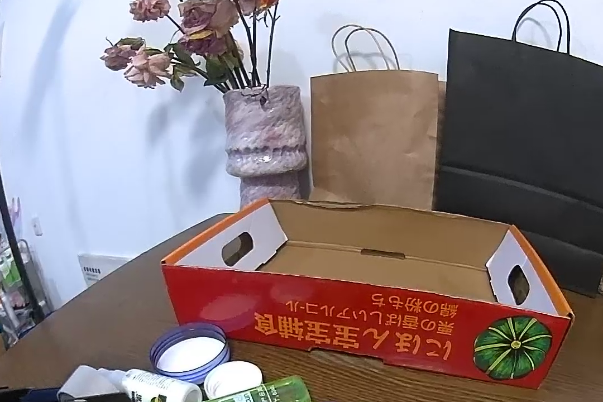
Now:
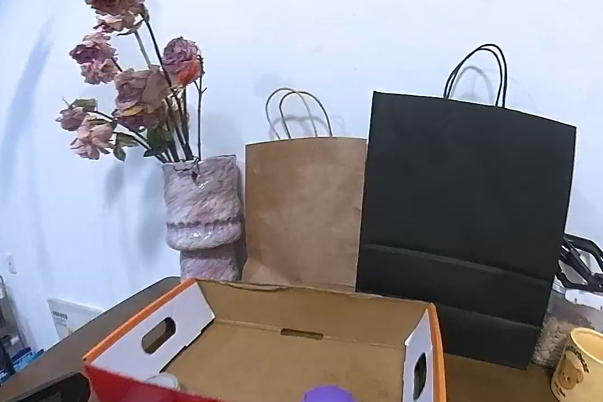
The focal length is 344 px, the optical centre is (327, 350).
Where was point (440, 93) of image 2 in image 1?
[509, 37]
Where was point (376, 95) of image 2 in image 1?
[452, 33]
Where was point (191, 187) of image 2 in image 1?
[259, 112]
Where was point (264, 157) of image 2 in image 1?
[333, 88]
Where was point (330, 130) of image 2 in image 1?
[399, 66]
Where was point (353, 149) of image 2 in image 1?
[426, 82]
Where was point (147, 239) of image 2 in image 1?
[197, 177]
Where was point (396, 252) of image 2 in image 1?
[476, 176]
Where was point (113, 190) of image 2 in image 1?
[157, 131]
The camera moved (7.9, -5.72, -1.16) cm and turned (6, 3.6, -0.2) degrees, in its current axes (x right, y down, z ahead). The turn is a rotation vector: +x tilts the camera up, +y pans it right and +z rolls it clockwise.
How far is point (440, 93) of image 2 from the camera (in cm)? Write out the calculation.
Same point in image 1: (509, 37)
Lens distortion: too large to triangulate
Depth ≈ 36.3 cm
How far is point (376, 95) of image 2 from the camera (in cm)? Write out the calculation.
Same point in image 1: (452, 33)
Lens distortion: too large to triangulate
Depth ≈ 32.1 cm
